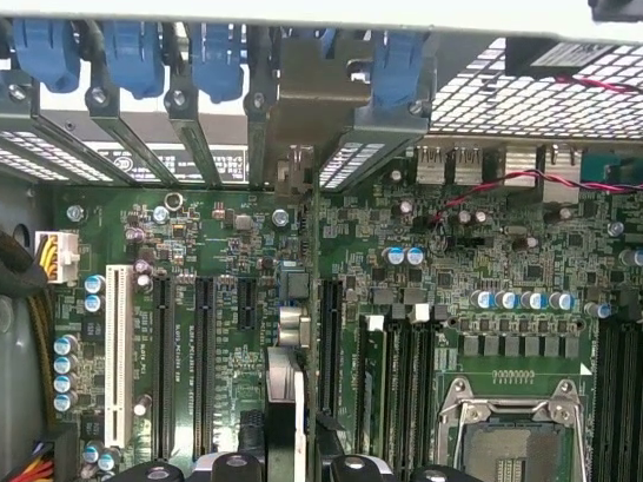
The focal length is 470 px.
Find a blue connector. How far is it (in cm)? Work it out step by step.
Position in the image: (47, 52)
Edges: (18, 55), (79, 55)
Size in the image = 79 - 18 = 61 px
Physical size ~ 1.3 cm
Distance from the camera = focal length * physical size / size in the image = 470 * 1.3 / 61 = 10.0 cm
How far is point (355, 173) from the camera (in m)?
0.183
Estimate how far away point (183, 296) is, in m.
0.229
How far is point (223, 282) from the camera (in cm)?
22.9
